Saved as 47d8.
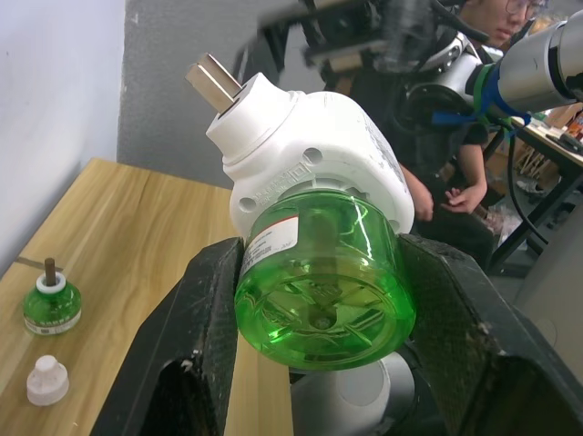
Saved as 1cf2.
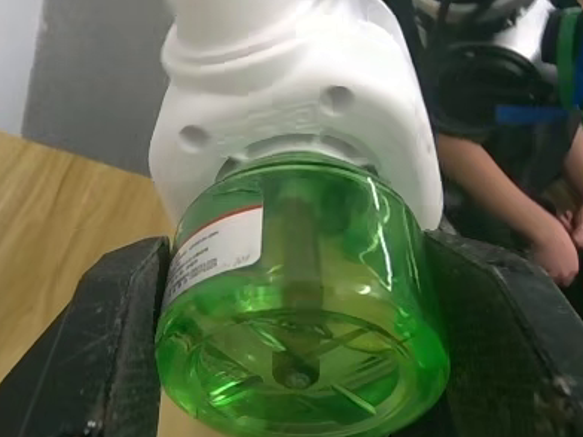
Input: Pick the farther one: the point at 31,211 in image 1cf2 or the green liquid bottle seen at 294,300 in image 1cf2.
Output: The point at 31,211 in image 1cf2
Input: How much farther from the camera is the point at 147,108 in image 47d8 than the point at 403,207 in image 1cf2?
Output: 21.3 in
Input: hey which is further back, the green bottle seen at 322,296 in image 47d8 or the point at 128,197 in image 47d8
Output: The point at 128,197 in image 47d8
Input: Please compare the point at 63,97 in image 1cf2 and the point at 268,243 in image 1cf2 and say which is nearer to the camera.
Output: The point at 268,243 in image 1cf2
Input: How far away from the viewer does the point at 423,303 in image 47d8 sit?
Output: 3.1 in
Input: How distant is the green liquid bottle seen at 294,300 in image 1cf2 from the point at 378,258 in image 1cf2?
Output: 0.6 in
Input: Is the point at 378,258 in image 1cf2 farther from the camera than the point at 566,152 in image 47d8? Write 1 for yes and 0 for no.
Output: 0
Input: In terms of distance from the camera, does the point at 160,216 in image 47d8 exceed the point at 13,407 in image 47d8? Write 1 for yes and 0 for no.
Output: 1
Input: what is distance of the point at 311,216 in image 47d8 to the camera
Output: 3.4 in
